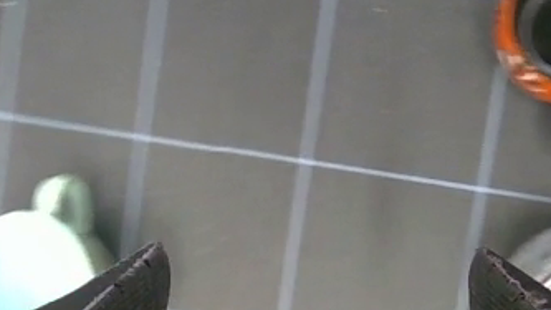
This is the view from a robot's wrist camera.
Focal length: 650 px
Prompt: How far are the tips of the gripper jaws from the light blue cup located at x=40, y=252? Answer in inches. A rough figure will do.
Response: approx. 12 inches

